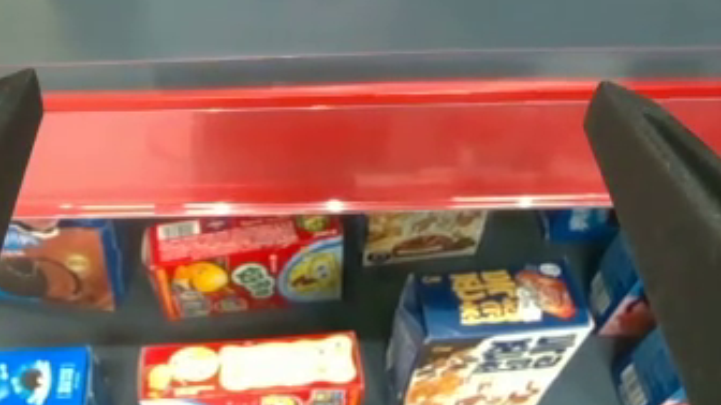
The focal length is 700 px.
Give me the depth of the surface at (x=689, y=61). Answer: 22.4cm
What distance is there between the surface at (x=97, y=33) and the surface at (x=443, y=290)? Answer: 33.8cm
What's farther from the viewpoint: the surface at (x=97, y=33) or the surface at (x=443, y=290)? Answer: the surface at (x=443, y=290)
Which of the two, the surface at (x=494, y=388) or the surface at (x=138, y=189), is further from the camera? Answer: the surface at (x=494, y=388)
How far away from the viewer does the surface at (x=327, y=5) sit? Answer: 21.9cm
